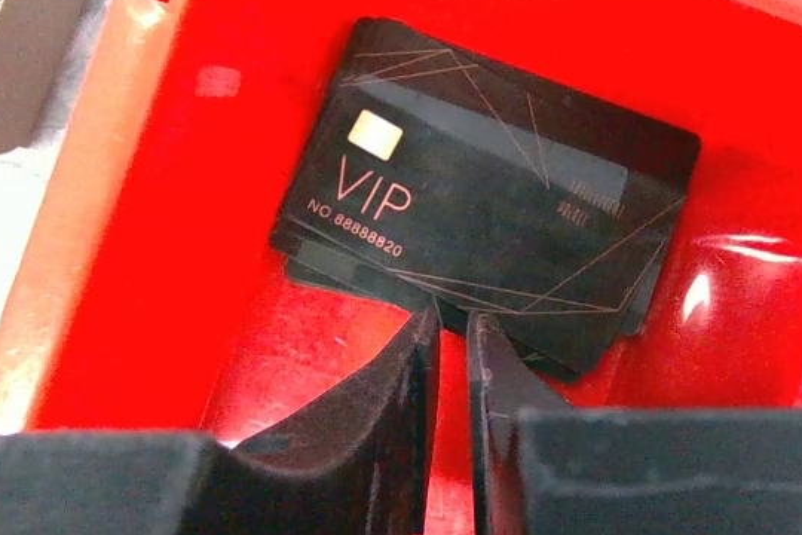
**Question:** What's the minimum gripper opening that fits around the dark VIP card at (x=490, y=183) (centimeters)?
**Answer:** 6.0 centimeters.

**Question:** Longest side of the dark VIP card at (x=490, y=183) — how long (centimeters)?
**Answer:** 9.2 centimeters.

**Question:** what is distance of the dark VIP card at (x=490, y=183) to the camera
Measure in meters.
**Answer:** 0.160 meters.

